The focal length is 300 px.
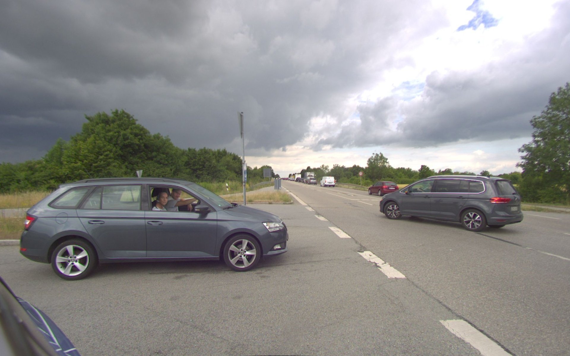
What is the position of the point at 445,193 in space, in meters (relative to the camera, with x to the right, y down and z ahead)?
(5.34, 0.53, 9.59)

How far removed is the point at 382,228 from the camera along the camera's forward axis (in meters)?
8.94

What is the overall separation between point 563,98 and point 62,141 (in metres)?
43.1

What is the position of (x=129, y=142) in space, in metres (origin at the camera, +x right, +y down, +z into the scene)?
(-17.11, -3.77, 33.63)

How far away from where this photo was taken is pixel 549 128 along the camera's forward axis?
850 inches

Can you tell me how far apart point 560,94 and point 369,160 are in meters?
33.7

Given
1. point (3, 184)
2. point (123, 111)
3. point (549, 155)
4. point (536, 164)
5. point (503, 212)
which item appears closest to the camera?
point (503, 212)

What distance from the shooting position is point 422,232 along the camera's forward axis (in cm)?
836

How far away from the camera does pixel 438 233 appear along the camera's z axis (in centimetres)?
819

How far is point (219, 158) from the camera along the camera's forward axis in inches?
2283

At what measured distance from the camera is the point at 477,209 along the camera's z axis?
8.92 m

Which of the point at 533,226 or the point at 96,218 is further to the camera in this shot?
the point at 533,226

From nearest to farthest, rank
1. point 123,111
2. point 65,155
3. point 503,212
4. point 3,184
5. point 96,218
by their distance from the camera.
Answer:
point 96,218
point 503,212
point 3,184
point 65,155
point 123,111

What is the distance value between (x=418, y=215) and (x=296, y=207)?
6345 mm

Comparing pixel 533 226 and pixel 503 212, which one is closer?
pixel 503 212

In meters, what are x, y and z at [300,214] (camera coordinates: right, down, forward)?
(0.82, 1.50, 12.34)

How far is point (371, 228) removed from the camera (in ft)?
29.1

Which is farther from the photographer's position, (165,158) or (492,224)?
(165,158)

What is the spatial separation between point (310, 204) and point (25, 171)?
28444mm

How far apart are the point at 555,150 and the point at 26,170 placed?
43.0 m

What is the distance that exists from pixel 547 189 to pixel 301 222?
23436 mm

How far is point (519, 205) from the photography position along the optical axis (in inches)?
320

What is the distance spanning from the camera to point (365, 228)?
29.2 feet
